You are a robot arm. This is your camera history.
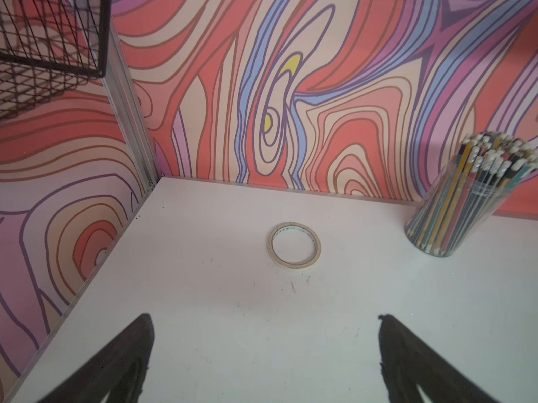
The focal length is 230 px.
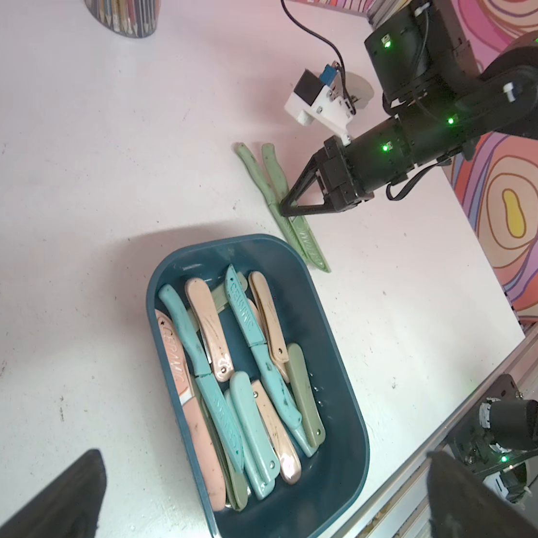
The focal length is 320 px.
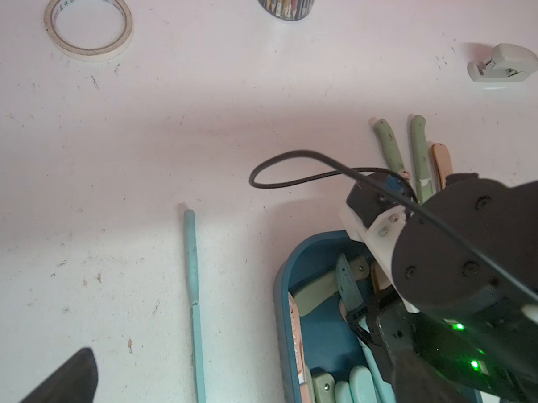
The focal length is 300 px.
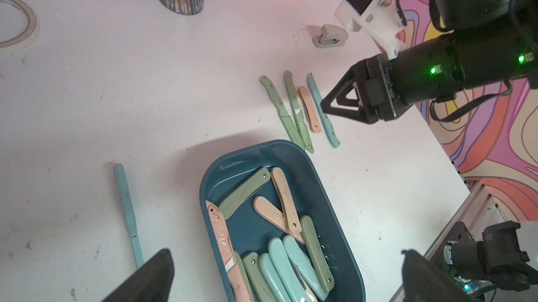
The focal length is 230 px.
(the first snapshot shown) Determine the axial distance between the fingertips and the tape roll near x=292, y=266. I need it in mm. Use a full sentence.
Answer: The remaining forward travel before the fingers are even with the tape roll near x=292, y=266 is 213mm.
